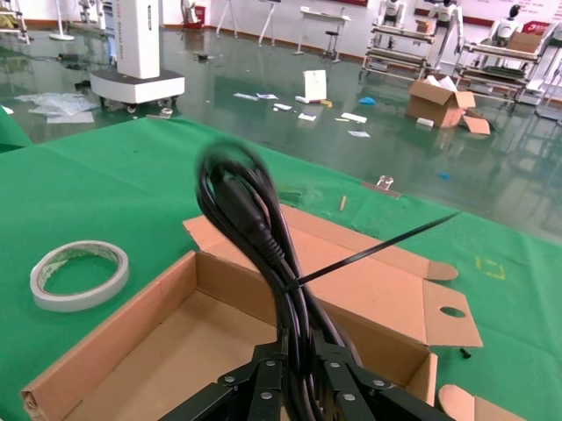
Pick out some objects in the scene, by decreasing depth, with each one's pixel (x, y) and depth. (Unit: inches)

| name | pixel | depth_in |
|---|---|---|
| white folding table | [307, 14] | 239.9 |
| metal cart | [420, 66] | 220.4 |
| humanoid robot | [449, 14] | 213.5 |
| metal cart | [514, 87] | 210.7 |
| humanoid robot | [501, 32] | 210.1 |
| open cardboard box | [446, 108] | 144.1 |
| white tape roll | [56, 258] | 14.4 |
| open cardboard box | [203, 318] | 13.4 |

